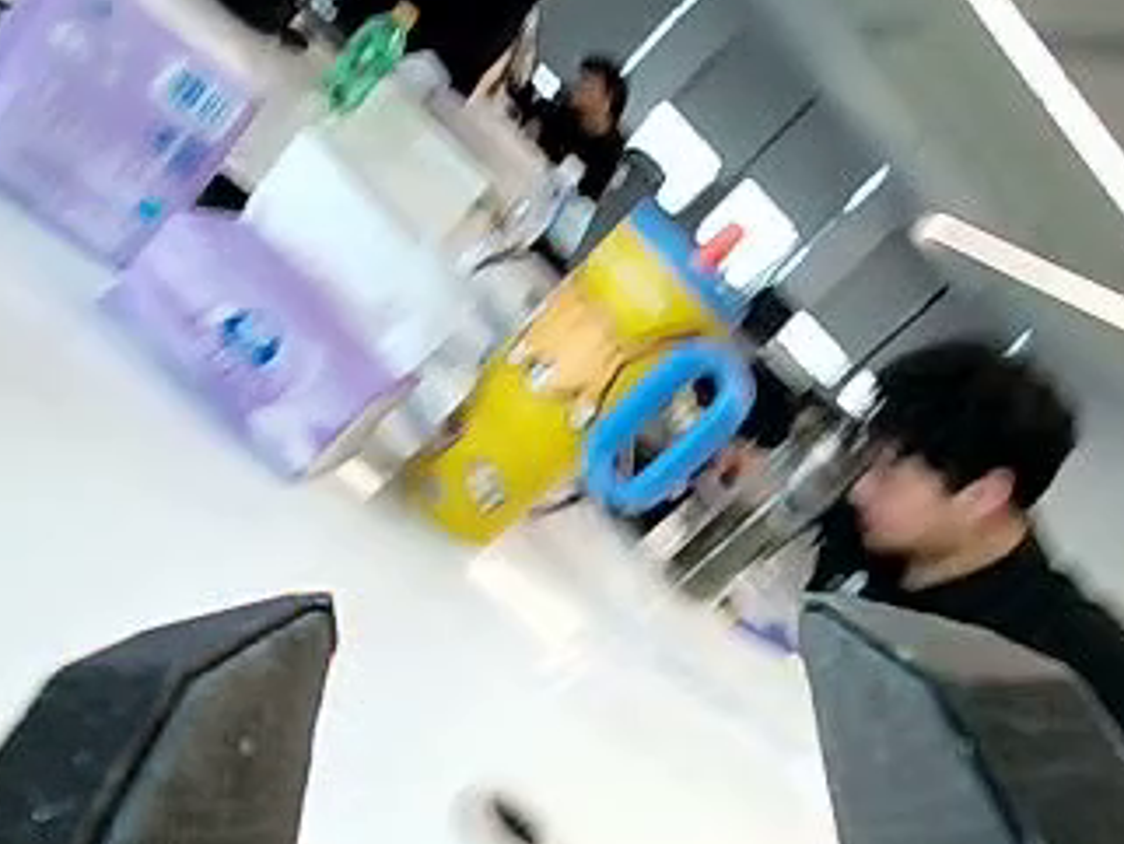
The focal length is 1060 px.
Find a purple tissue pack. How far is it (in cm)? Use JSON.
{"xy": [99, 117], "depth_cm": 47.0}
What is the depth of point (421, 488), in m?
0.588
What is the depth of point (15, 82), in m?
0.458
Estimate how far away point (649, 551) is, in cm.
88.6
